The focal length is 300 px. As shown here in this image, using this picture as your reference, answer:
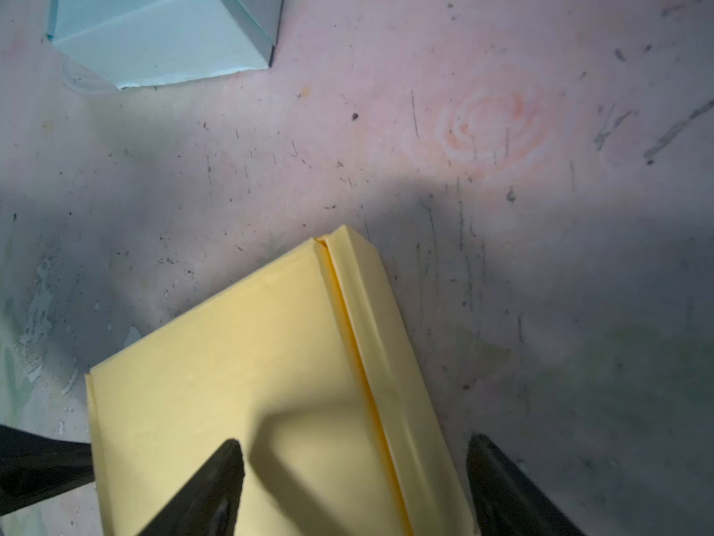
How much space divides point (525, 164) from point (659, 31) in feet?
0.159

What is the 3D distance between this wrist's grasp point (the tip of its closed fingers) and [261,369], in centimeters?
3.7

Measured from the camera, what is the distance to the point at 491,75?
0.117 metres

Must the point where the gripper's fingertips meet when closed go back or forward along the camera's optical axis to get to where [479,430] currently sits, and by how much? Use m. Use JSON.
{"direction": "forward", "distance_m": 0.017}

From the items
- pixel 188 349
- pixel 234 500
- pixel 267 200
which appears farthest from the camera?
pixel 267 200

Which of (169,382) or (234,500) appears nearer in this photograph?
(234,500)

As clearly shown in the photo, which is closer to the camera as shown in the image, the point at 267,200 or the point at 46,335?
the point at 267,200

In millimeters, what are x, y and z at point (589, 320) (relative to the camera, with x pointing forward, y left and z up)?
(98, -75, -16)

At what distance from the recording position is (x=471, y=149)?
4.63 inches

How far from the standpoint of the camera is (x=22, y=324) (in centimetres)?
28.6

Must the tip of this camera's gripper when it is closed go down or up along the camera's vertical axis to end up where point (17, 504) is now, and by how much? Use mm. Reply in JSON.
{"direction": "down", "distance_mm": 64}

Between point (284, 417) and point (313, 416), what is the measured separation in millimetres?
11

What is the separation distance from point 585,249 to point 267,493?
0.126m

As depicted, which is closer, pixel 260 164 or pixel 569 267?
pixel 569 267

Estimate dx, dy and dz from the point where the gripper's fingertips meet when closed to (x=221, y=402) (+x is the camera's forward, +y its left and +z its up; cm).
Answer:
(1.2, 4.5, 0.9)

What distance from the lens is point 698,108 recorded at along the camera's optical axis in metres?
0.092

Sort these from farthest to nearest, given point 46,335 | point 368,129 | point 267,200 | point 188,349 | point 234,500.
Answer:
point 46,335 → point 267,200 → point 368,129 → point 188,349 → point 234,500

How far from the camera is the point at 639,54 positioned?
0.324ft

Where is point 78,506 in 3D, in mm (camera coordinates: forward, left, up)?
(225, 220, -175)

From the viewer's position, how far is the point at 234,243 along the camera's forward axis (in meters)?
0.168

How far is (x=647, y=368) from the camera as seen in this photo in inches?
3.60

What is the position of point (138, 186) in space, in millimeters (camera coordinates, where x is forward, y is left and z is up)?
(212, 154, 53)

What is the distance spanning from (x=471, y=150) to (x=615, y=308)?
6.9 centimetres

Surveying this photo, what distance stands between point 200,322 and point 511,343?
114 mm

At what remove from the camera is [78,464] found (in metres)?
0.151

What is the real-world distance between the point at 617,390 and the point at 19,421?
457mm

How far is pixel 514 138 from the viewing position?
0.112 metres
